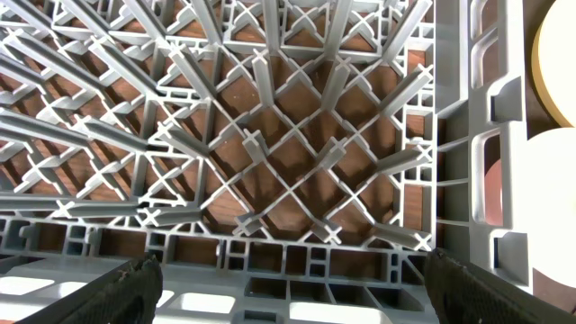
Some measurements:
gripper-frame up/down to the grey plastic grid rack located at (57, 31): Up by 6.3 cm
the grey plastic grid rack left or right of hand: Left
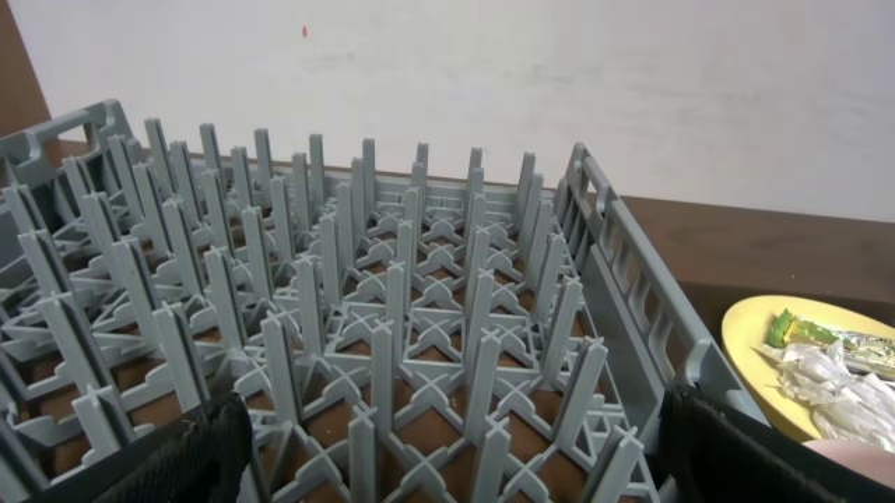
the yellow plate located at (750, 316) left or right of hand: Right
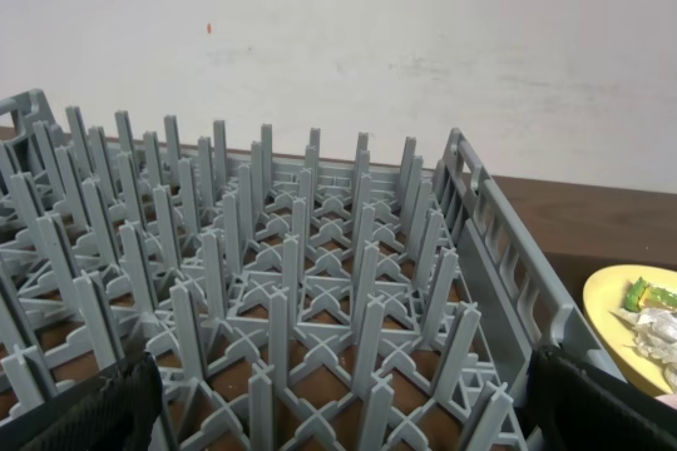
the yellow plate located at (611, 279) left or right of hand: Right
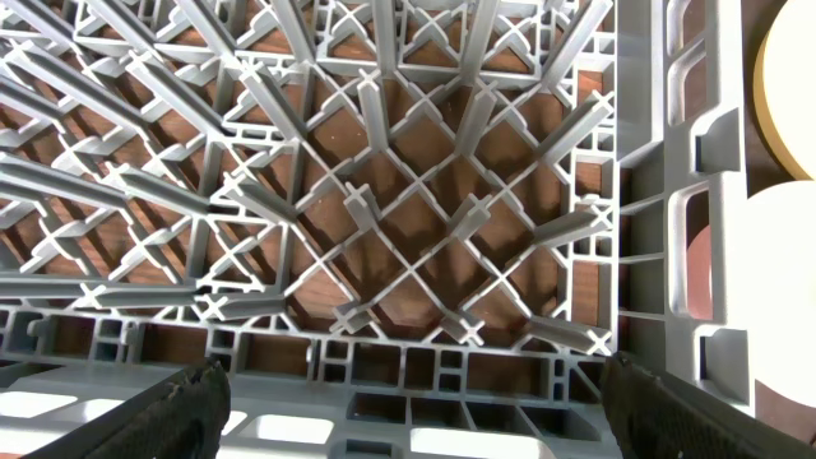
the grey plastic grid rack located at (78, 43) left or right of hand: Left
